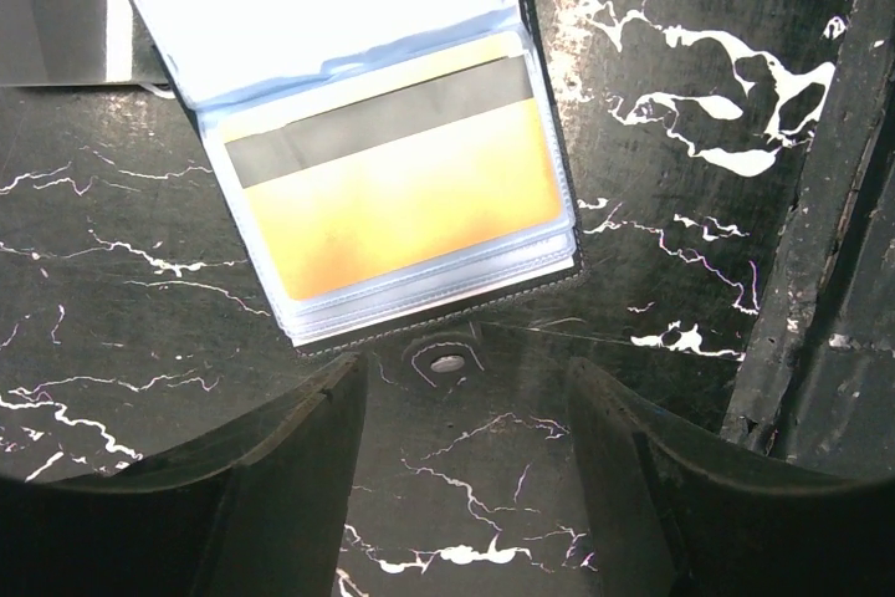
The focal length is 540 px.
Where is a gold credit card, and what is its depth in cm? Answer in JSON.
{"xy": [394, 168], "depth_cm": 15.2}
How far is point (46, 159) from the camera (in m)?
0.156
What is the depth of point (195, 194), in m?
0.163
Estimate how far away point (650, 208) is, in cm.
17.8
